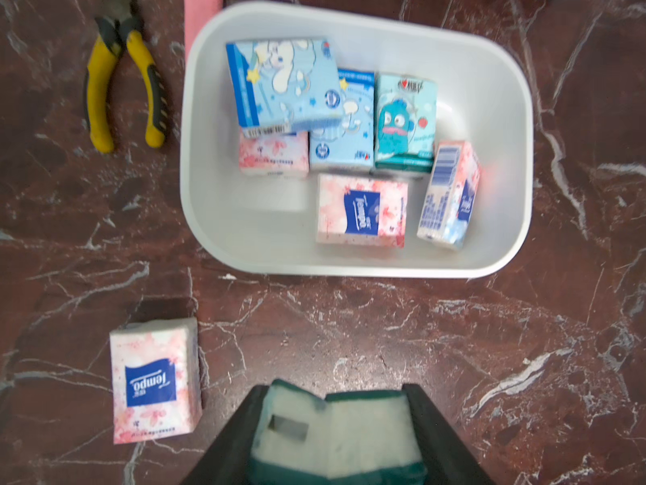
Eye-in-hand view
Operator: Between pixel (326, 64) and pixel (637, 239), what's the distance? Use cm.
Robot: 37.5
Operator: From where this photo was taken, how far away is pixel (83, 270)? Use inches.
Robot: 8.8
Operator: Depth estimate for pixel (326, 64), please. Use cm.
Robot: 18.7
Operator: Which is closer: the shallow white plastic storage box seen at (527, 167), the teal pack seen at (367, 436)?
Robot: teal pack
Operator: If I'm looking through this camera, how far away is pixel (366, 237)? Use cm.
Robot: 21.7
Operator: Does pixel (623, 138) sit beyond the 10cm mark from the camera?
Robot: Yes.
